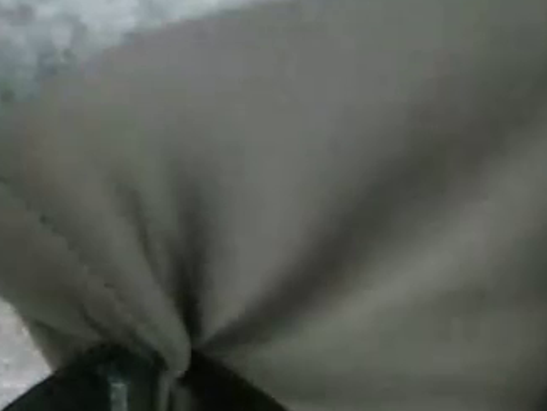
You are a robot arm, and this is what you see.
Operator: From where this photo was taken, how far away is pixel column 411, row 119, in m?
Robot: About 0.085 m
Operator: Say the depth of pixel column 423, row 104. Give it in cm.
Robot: About 8.4 cm
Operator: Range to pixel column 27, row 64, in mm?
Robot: About 85 mm
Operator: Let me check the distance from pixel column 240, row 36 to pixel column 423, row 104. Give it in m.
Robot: About 0.021 m
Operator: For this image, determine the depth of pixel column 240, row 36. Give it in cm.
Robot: About 8.0 cm
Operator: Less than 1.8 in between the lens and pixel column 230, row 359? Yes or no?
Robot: No
